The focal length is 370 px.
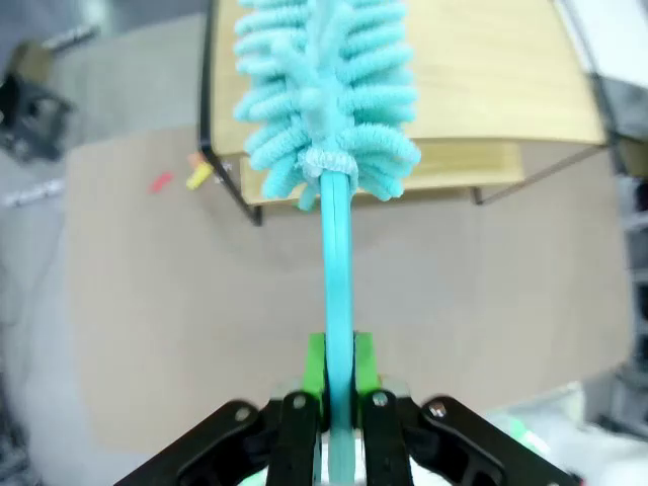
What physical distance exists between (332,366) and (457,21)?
34.3cm

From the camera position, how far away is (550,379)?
2.041 feet

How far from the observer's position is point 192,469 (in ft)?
0.272

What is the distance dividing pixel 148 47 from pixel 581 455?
2.383 m

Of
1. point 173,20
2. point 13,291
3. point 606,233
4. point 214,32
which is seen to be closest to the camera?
point 214,32

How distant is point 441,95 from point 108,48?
212.1cm

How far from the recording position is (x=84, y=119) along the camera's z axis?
1.534 metres

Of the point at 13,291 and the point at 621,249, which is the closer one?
the point at 621,249

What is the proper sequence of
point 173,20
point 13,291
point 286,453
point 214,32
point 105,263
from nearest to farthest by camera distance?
point 286,453 → point 214,32 → point 105,263 → point 13,291 → point 173,20

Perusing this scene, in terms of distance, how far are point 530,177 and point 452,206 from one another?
0.625 ft

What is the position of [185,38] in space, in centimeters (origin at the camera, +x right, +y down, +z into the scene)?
(-75.3, -111.2, 161.5)

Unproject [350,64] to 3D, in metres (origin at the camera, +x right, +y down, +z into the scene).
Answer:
(0.008, -0.067, 0.121)

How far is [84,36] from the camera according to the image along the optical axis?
1585 mm

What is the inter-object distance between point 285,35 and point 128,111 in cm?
183.8

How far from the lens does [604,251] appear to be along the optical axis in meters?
0.656

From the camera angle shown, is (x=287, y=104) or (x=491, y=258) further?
(x=491, y=258)

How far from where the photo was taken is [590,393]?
5.001 ft

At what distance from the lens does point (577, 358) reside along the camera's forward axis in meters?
0.630

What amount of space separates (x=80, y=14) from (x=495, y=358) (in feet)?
8.909

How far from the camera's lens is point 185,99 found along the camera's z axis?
1.573 m

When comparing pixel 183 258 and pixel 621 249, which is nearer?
pixel 183 258

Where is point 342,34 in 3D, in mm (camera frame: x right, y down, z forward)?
(5, -78, 117)

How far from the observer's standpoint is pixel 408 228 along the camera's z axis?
63.0 cm
